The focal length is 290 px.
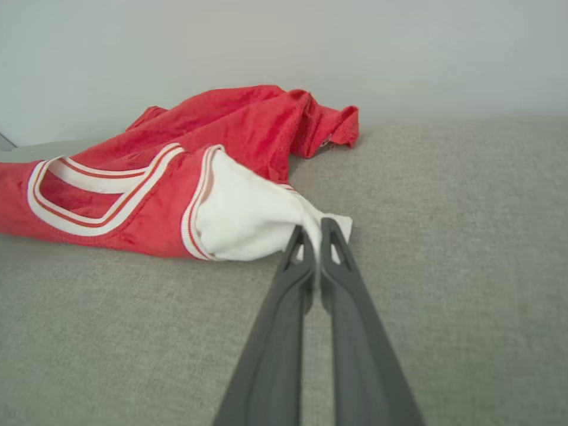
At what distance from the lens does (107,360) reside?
0.196m

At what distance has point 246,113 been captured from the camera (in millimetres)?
299

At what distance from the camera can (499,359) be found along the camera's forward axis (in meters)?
0.139

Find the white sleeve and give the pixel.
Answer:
[244,218]

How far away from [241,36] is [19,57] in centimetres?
44.4

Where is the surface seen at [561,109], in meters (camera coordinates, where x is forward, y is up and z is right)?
(0.374, 0.155, 0.411)

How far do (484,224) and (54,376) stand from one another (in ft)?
1.016

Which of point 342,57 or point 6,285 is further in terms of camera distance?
point 342,57

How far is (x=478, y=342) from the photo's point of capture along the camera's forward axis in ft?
0.478

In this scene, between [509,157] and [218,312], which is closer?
[218,312]

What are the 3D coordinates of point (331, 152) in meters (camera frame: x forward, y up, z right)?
(0.274, 0.059, 0.045)

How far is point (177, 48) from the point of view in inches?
18.01

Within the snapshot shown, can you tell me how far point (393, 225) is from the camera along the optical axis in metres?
0.203

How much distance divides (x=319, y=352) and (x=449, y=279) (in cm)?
9.2

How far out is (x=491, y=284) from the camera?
0.531 feet

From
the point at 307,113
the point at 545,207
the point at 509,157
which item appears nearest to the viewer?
the point at 545,207

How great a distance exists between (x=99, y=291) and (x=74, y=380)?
0.205 ft

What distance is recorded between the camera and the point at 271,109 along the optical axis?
29.0 cm
